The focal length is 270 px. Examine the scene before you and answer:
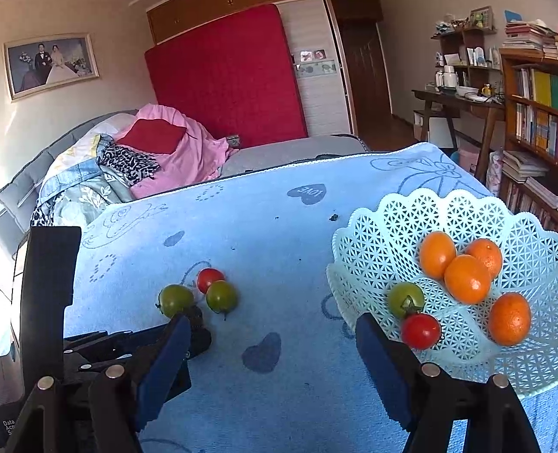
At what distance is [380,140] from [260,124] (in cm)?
160.2

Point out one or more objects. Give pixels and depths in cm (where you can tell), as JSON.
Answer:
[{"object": "red tomato", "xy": [421, 331], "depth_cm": 14.3}, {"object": "green tomato", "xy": [406, 299], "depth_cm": 16.5}, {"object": "pale blue lattice basket", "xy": [540, 354]}]

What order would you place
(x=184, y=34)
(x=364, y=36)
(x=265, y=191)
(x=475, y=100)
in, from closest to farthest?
(x=265, y=191) → (x=475, y=100) → (x=184, y=34) → (x=364, y=36)

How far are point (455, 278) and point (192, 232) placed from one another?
0.34 metres

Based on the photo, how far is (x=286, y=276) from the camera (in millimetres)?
260

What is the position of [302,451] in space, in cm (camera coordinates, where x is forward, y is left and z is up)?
(11.7, -1.6, -13.5)

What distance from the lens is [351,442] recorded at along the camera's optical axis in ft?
0.38

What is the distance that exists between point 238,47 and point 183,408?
327.2cm

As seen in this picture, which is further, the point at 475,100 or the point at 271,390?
the point at 475,100

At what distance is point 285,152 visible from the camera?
1923 mm

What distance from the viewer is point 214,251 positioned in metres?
0.33

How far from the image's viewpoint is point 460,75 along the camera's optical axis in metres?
1.58

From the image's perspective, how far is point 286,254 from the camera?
29.1 centimetres

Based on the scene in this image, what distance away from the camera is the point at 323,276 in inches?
9.80

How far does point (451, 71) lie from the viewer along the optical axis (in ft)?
5.04

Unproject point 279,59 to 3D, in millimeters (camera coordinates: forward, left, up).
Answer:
(2555, -23, 1891)

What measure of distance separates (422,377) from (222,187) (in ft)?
1.67

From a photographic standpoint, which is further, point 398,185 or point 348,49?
point 348,49
